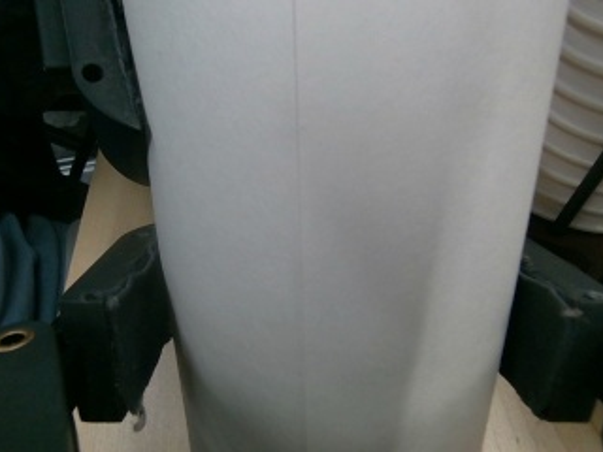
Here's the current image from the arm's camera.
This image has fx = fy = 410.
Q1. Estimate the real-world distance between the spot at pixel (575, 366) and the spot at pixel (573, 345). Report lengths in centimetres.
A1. 0.4

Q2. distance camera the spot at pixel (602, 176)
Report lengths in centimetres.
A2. 18.7

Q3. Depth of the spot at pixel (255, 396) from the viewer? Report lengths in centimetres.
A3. 6.8

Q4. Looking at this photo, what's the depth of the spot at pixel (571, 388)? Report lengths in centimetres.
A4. 6.9

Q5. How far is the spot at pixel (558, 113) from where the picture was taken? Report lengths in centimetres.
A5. 19.2

